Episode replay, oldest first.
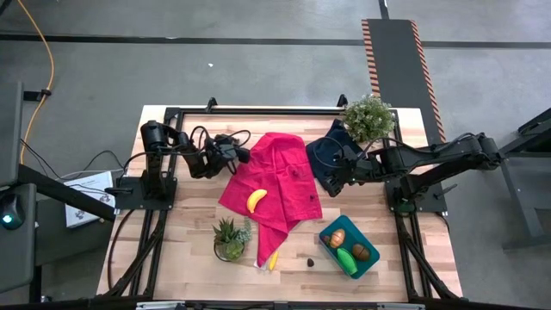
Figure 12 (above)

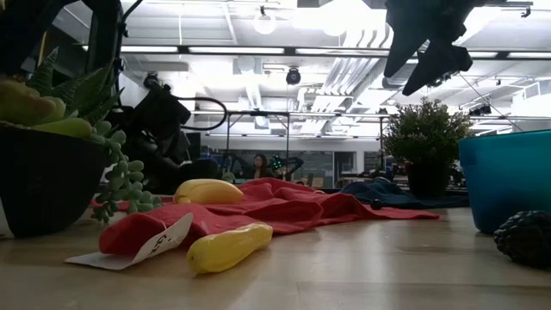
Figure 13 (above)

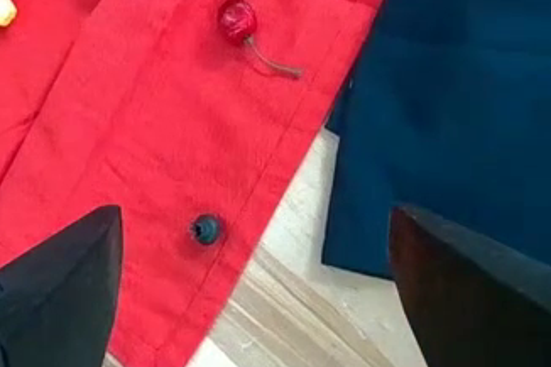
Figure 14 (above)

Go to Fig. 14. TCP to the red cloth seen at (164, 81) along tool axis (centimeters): 19.2
